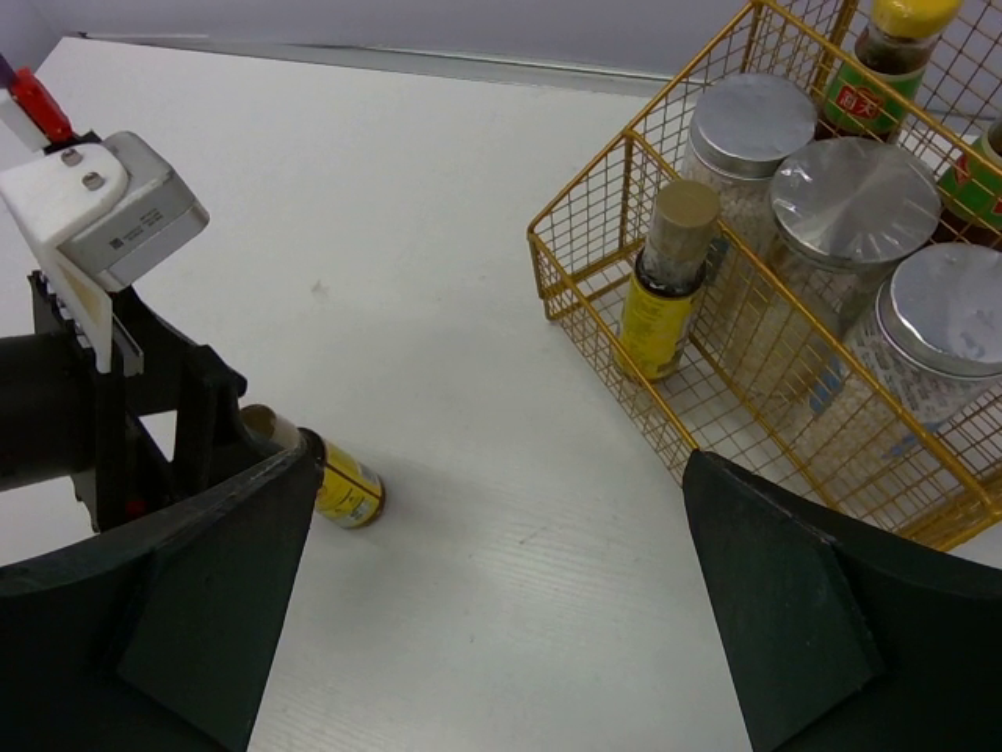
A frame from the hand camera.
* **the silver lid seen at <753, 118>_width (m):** 0.06
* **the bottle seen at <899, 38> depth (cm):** 27
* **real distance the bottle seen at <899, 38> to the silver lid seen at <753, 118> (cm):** 6
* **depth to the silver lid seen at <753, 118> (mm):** 291
